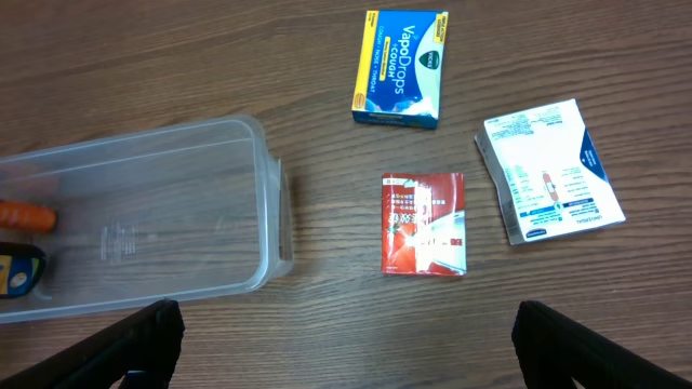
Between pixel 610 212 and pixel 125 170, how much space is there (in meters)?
0.426

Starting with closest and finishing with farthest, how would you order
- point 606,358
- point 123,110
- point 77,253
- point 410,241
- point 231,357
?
point 606,358 < point 410,241 < point 231,357 < point 77,253 < point 123,110

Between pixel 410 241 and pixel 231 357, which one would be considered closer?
pixel 410 241

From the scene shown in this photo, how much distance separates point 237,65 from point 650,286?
0.449 meters

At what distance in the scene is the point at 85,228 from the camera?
0.379 m

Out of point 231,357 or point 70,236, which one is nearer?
point 231,357

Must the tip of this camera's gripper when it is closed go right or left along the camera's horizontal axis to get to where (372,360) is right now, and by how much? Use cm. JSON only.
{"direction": "right", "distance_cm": 2.6}

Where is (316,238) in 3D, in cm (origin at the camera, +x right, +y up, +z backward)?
(-2.6, -4.4, -33.9)

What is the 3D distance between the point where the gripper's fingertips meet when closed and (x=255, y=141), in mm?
201

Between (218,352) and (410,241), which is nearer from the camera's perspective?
(410,241)

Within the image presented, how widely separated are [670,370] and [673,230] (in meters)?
0.111

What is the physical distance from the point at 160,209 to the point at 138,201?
0.028 m

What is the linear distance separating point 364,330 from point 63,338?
310 mm

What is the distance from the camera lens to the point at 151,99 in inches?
15.89

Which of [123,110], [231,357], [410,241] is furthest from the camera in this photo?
[123,110]

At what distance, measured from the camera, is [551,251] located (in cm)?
30.5

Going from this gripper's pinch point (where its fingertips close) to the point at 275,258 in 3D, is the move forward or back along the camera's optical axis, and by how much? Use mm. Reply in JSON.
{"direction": "forward", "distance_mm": 150}

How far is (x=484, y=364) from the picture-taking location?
294mm

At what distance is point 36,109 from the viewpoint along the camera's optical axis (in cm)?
42.6

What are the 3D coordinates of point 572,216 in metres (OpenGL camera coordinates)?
(0.180, -0.019, -0.273)

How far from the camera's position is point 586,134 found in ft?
0.945

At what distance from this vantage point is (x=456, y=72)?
0.355 metres

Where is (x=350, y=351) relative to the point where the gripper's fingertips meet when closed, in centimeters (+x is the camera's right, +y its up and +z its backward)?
(0.7, -10.7, -21.7)

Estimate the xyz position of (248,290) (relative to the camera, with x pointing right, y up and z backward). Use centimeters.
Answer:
(-6.6, -6.8, -24.4)

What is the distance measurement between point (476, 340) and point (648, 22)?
346 millimetres

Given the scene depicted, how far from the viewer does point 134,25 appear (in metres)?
0.432

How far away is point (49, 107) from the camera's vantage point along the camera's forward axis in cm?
42.4
